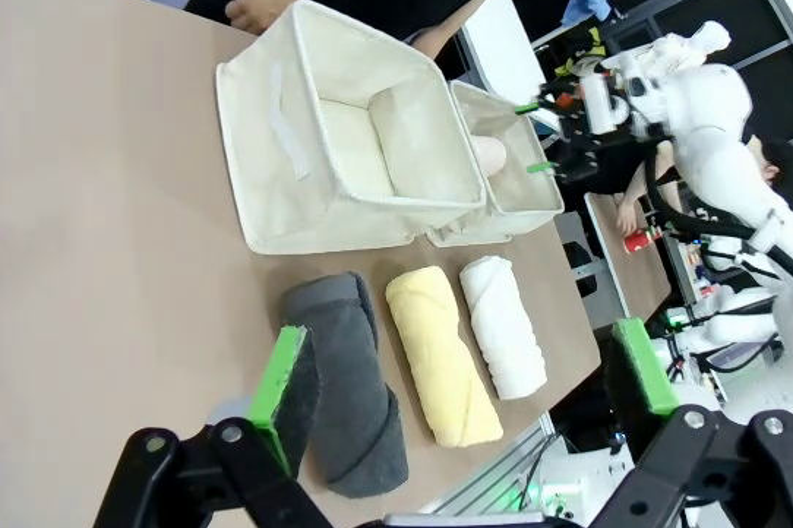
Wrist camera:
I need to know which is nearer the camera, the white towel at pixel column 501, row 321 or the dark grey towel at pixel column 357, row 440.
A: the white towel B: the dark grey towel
B
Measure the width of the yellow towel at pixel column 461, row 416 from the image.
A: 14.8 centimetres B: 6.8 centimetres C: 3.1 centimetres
B
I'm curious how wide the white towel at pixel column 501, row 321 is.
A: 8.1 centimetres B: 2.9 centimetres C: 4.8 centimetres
A
